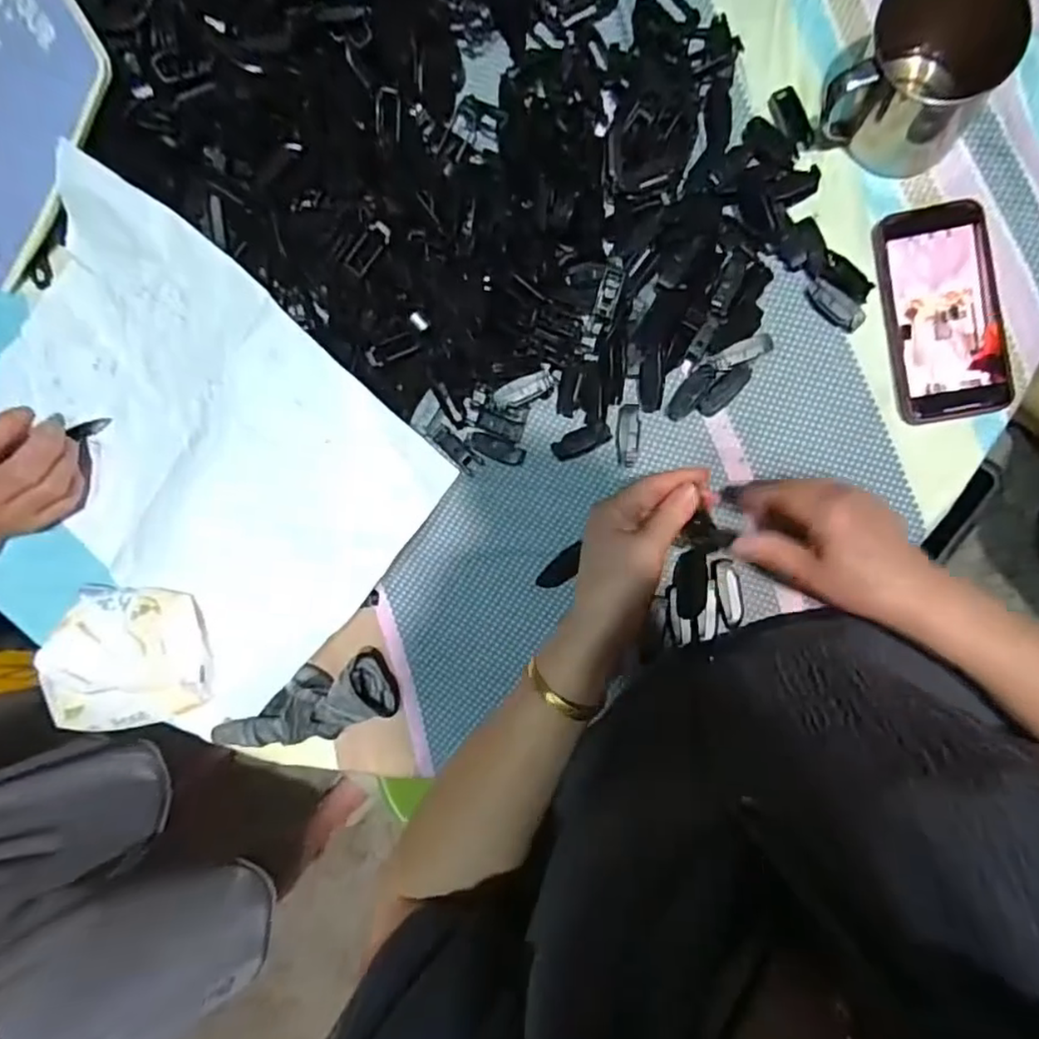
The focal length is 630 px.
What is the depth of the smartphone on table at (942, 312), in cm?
46.6
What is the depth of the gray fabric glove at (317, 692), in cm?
51.6
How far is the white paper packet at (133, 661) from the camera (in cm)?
53.0
